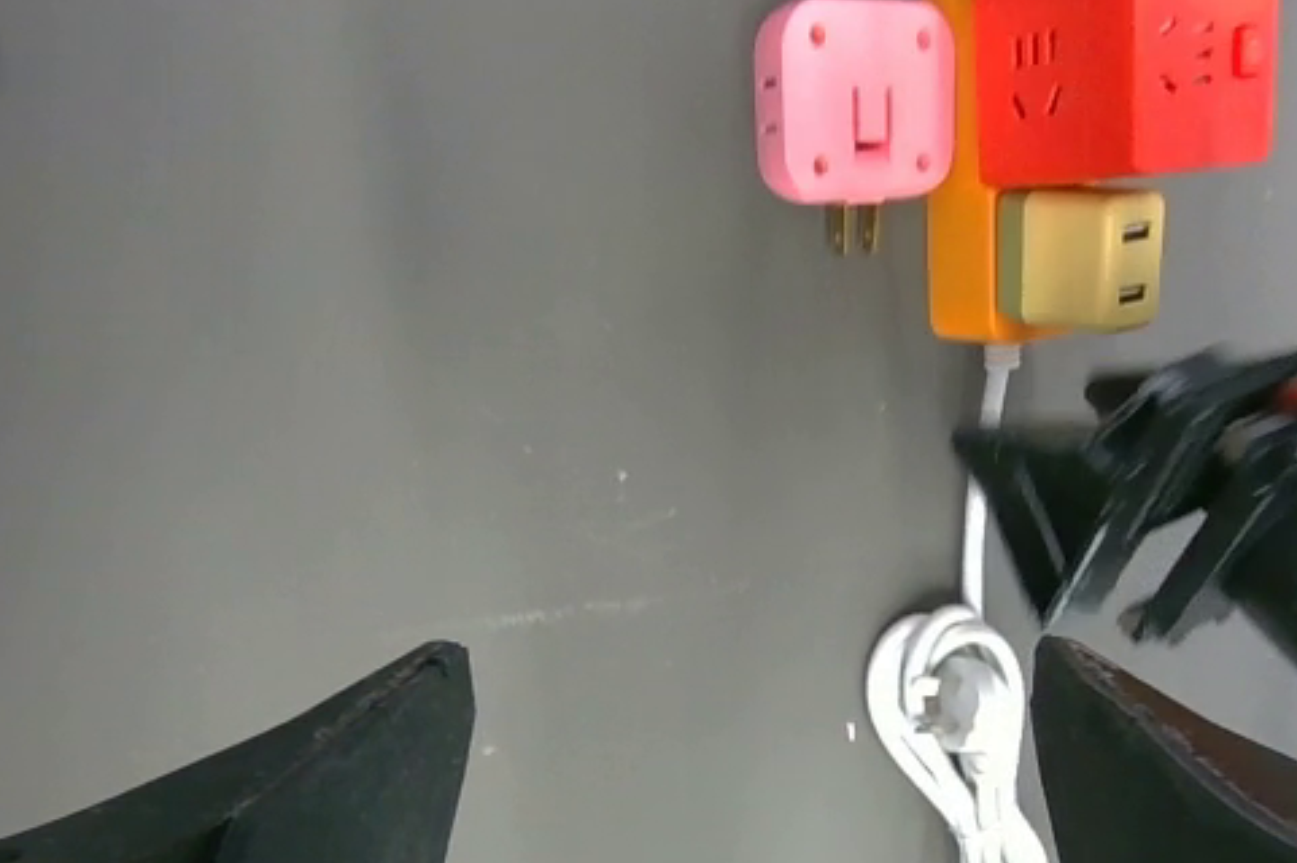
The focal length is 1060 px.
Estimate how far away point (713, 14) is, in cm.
29.9
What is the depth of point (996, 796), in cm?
41.5
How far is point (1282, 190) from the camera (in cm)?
45.3
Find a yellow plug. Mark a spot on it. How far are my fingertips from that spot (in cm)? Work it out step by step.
Where the fingertips would meet: pixel (748, 666), depth ≈ 14.9 cm
Yellow plug: pixel (1079, 246), depth ≈ 30.4 cm
Forward = object depth - fingertip depth = 30.4 - 14.9 = 15.5 cm
Right of the fingertips ≈ 9.7 cm
Down from the fingertips ≈ -10.1 cm
Total distance = sqrt(forward^2 + right^2 + down^2) = sqrt(15.5^2 + 9.7^2 + (-10.1)^2) = 20.9 cm
